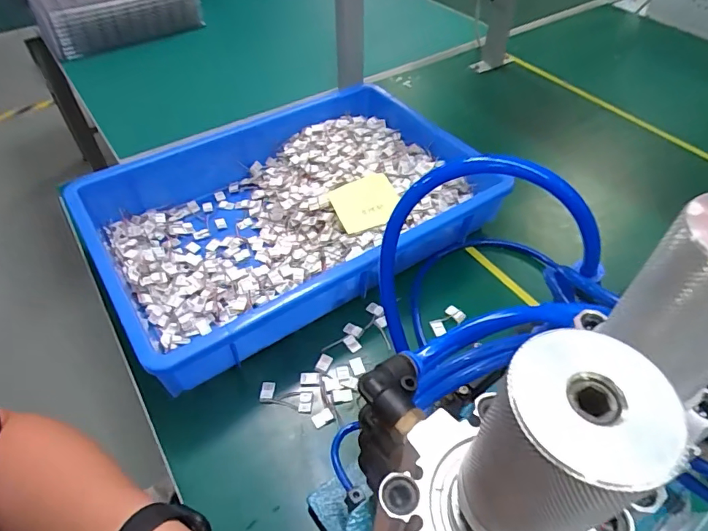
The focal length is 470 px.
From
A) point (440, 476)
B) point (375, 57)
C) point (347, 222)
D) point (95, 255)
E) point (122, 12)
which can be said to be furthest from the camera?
point (375, 57)

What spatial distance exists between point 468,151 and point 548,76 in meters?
0.447

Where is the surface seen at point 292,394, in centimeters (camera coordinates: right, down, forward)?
(-5.9, 12.3, 44.4)

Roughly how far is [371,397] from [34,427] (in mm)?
337

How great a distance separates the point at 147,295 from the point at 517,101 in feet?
2.779

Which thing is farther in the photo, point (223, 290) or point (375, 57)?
point (375, 57)

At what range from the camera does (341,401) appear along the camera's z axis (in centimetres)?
44.1

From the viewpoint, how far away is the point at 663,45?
39.23 inches

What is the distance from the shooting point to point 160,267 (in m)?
0.524

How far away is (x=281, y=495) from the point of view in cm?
39.1

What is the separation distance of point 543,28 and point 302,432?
1.011 m

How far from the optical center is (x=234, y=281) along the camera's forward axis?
1.711 feet

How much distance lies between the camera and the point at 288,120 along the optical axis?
2.094 ft

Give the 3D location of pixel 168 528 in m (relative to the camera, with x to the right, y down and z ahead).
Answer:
(-0.113, 0.160, 0.284)

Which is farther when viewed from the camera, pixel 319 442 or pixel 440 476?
pixel 319 442

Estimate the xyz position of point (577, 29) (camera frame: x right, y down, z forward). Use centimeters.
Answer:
(50.7, -53.5, 105.8)

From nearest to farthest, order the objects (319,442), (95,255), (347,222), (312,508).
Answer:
(312,508) < (319,442) < (95,255) < (347,222)

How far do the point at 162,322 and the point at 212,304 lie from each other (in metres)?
0.053

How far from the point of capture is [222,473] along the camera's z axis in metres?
0.401

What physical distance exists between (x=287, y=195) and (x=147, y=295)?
20.7 centimetres

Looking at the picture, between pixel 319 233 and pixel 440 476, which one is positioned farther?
pixel 319 233

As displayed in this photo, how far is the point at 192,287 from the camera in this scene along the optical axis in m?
0.515

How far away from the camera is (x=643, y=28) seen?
1038mm
